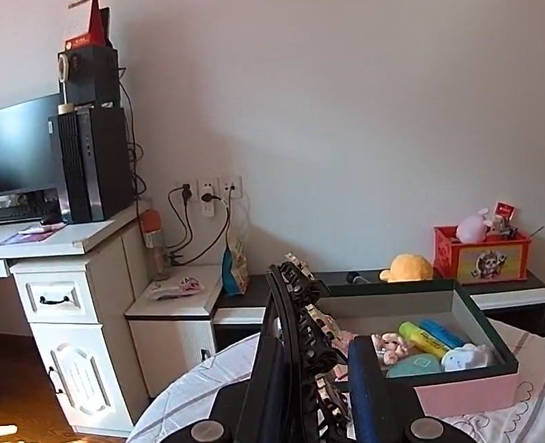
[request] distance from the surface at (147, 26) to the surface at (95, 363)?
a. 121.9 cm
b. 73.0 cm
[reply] a
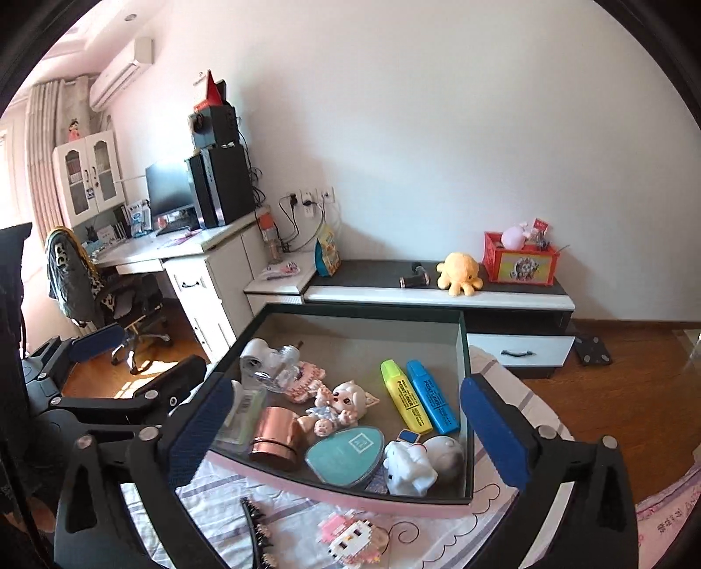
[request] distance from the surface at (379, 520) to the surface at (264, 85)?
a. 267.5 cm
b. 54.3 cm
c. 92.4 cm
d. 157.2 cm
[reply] d
